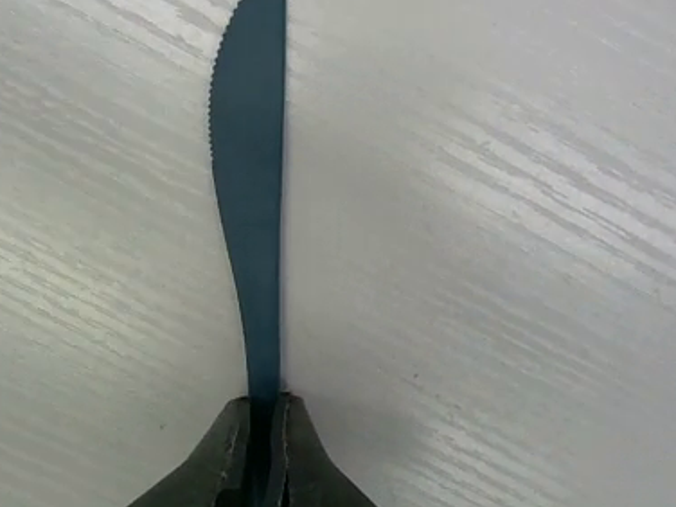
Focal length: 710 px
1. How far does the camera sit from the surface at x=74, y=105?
13.4 cm
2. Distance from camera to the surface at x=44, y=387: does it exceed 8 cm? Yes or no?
yes
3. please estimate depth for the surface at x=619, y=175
13.9 cm
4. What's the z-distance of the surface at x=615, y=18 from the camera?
13.4 cm
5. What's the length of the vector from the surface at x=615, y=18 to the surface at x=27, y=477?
15.0 cm
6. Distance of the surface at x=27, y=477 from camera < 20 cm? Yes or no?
yes
